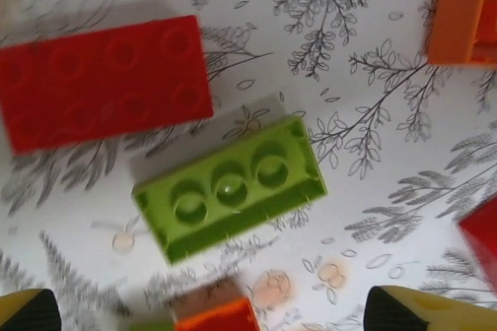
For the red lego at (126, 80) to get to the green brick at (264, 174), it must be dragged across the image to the right.
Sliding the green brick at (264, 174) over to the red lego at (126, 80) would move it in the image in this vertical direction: up.
